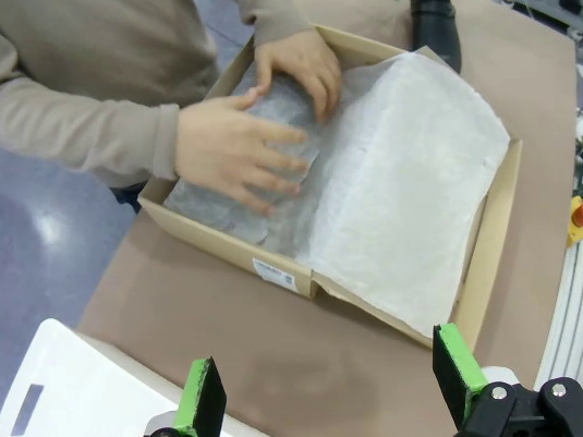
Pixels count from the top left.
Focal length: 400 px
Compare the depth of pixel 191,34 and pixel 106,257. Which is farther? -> Pixel 106,257.
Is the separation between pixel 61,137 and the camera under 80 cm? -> Yes.
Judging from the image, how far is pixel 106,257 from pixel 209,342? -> ~122.4 cm.
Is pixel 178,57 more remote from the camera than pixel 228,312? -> Yes.
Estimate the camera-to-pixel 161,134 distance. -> ~39.1 cm.
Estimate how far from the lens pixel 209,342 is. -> ~47.4 cm.
